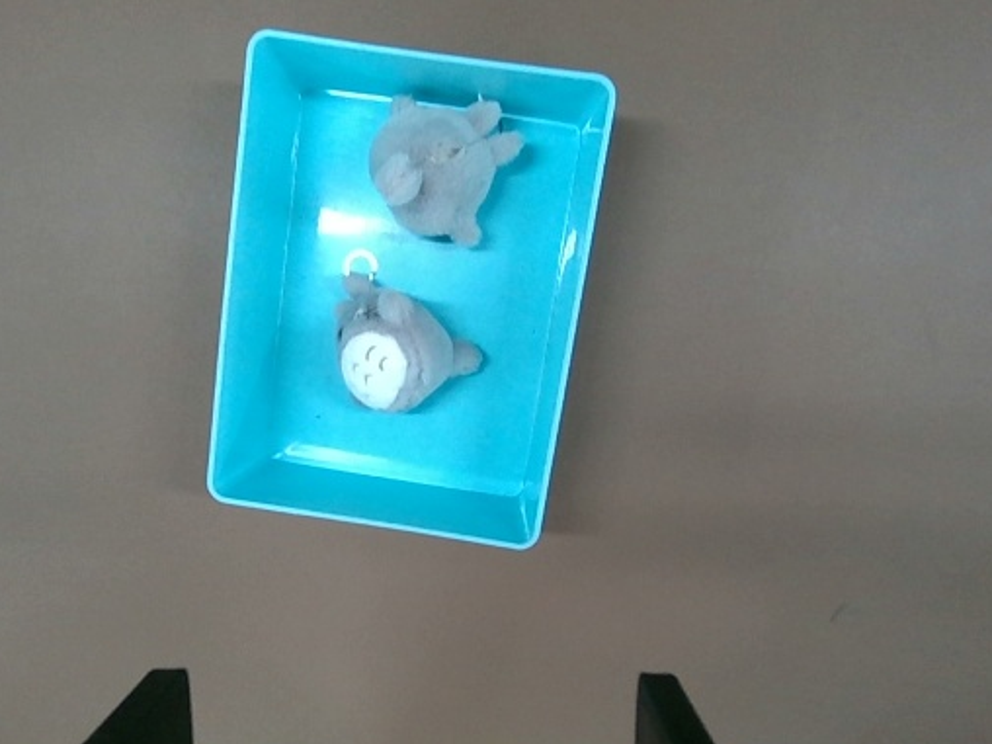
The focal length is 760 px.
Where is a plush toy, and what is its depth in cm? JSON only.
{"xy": [436, 157], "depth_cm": 51.6}
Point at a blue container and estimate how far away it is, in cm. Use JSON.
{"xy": [457, 469], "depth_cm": 63.6}
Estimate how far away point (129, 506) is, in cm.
65.8
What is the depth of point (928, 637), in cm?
64.4
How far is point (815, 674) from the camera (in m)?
0.66
